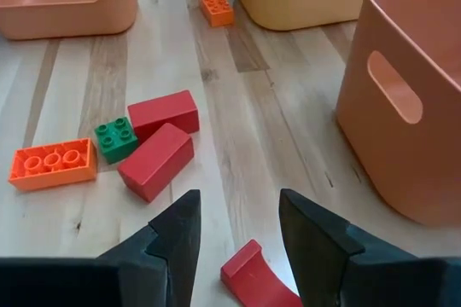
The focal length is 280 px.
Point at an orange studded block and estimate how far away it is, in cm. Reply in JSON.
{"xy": [53, 165], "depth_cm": 22.8}
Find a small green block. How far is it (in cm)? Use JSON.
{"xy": [118, 140], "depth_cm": 24.7}
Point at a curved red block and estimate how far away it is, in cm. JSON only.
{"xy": [251, 280], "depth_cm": 18.5}
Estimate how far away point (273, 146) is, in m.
0.264
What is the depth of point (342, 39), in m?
0.362
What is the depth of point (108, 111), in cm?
29.4
